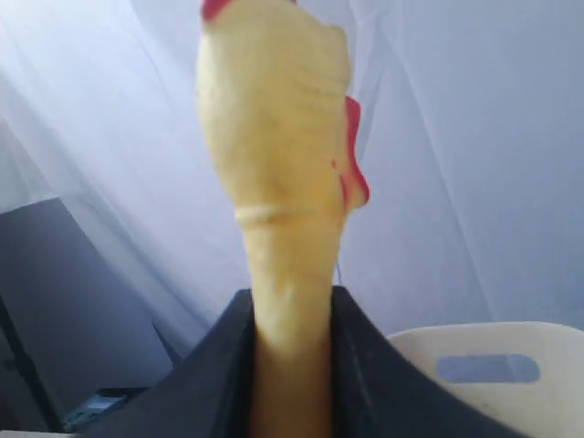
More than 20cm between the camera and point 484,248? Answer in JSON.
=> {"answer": true}
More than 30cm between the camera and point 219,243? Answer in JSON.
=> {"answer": true}
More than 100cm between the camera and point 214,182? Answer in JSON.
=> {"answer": false}
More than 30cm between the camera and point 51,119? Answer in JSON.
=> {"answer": true}
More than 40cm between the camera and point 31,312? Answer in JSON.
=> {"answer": true}
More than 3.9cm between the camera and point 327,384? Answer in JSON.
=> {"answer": true}
